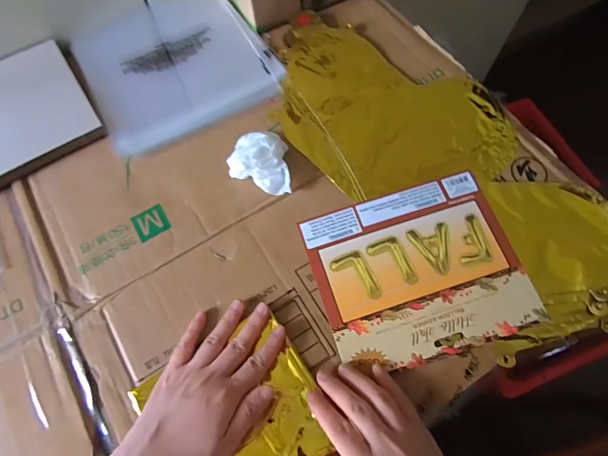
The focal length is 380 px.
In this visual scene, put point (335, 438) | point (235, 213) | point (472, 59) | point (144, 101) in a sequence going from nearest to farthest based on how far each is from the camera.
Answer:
1. point (335, 438)
2. point (235, 213)
3. point (144, 101)
4. point (472, 59)

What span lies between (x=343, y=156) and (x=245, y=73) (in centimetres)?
16.7

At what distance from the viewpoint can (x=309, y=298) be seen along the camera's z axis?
1.187ft

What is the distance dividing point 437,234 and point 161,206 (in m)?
0.287

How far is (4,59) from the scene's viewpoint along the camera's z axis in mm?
477

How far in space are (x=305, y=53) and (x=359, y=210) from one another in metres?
0.222

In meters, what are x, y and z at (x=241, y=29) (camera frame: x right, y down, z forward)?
(-0.081, -0.260, 0.496)

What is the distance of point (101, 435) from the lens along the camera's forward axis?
32.4 centimetres

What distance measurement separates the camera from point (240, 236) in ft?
1.259

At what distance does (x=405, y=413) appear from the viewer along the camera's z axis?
1.001ft

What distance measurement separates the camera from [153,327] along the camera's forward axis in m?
0.353

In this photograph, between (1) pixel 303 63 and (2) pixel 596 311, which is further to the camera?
(1) pixel 303 63

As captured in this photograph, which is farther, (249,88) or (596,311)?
(249,88)

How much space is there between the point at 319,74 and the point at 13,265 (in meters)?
0.392

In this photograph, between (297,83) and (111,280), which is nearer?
(111,280)

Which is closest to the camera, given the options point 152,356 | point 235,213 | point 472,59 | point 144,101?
point 152,356

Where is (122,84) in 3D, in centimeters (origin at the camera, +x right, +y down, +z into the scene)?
(-22.0, -17.5, 46.1)

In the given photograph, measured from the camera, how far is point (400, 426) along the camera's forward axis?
292 millimetres

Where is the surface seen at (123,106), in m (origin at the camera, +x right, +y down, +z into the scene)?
(-0.211, -0.142, 0.445)

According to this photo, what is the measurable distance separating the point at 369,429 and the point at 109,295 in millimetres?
266

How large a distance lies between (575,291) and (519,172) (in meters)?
0.132

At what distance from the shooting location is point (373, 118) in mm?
435

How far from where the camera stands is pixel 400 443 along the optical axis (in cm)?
28.4
